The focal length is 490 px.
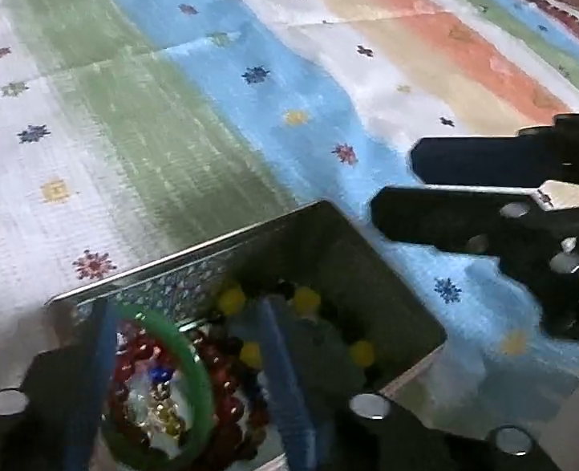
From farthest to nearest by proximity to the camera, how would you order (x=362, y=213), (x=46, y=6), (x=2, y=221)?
(x=46, y=6), (x=362, y=213), (x=2, y=221)

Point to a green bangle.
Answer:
(203, 397)

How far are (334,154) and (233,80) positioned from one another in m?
0.108

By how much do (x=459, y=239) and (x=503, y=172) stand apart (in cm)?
5.3

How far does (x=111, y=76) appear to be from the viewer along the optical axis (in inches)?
14.11

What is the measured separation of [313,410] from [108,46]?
1.287 ft

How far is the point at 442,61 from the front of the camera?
515 mm

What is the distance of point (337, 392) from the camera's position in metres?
0.086

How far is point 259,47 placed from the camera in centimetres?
42.9

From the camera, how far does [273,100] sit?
386 millimetres

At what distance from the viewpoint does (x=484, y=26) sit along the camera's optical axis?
0.625 m

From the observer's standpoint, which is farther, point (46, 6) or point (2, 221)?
point (46, 6)

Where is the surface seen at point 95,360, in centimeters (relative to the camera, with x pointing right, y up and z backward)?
(-3.9, -2.6, -9.3)

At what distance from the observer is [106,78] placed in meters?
0.357

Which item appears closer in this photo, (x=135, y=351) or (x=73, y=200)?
(x=135, y=351)

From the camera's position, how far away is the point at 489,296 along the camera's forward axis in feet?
1.049

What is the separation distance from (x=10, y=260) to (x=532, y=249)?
9.78 inches

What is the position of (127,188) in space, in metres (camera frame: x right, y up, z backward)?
(-0.102, 0.029, -0.297)

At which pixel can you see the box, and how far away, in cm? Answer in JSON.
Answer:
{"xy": [341, 257], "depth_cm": 24.1}
